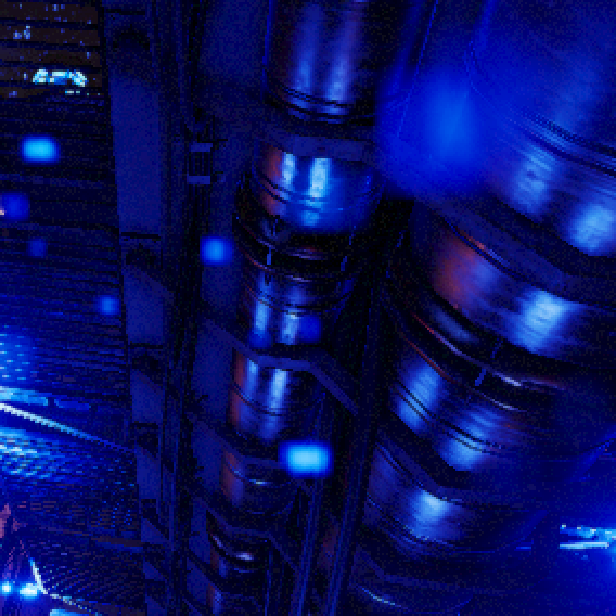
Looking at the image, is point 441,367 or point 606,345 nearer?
point 606,345

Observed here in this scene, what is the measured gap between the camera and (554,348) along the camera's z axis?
401cm

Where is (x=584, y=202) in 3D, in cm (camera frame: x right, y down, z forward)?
(116, -47, 338)

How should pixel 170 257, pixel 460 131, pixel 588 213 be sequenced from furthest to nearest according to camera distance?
1. pixel 170 257
2. pixel 460 131
3. pixel 588 213

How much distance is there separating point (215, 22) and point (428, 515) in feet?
12.6

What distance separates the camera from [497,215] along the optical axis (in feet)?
11.6

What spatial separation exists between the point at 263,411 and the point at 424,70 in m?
3.01

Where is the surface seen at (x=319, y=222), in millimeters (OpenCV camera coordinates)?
(39, -545, 4461)

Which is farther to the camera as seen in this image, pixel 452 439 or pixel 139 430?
pixel 139 430

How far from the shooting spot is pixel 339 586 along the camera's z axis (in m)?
5.40

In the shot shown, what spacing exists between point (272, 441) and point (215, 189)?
2.38m

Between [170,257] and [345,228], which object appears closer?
[345,228]

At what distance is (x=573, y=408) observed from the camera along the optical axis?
14.2 feet

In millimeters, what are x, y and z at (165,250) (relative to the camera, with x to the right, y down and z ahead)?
(-1261, -508, 5932)

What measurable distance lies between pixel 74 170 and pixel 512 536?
36.6 ft

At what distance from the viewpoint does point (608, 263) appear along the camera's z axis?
342 centimetres

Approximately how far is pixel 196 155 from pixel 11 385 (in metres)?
4.57

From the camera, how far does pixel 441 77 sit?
4.81m

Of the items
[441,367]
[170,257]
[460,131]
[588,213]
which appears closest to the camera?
[588,213]

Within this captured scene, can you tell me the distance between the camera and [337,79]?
12.2 feet

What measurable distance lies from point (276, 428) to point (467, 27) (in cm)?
352

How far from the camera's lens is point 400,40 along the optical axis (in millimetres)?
3646

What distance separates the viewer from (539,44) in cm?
314
